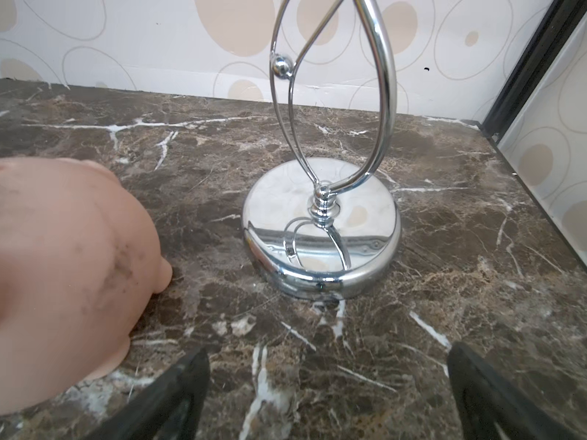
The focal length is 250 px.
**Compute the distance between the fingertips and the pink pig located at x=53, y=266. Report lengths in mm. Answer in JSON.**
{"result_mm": 112}

